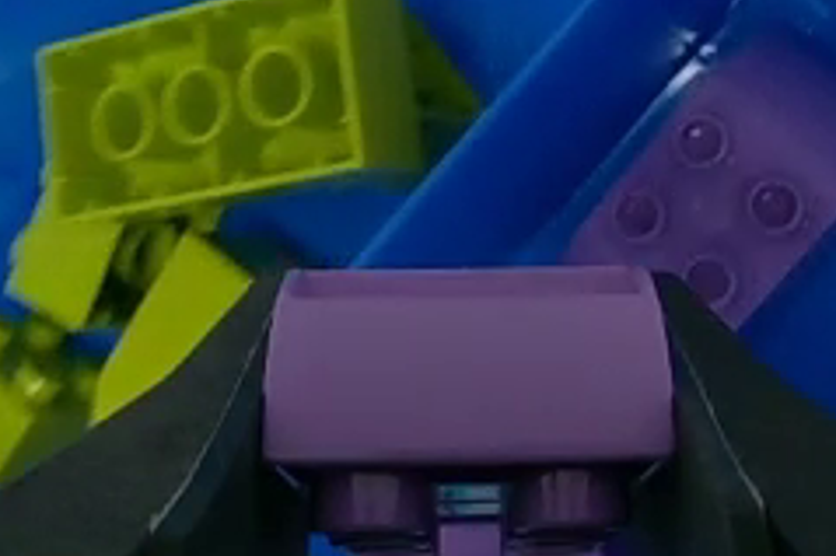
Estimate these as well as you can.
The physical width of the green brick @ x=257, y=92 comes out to 32 mm.
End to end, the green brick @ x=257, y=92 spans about 65 mm.
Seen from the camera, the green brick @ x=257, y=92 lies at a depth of 218 mm.
